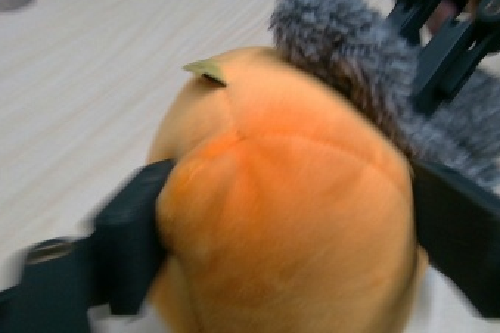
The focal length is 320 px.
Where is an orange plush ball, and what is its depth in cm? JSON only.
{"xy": [297, 257], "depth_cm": 7.1}
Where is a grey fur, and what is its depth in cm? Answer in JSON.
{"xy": [335, 39], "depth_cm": 9.8}
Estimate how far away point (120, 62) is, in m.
0.290
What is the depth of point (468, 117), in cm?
12.3
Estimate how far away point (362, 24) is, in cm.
9.8
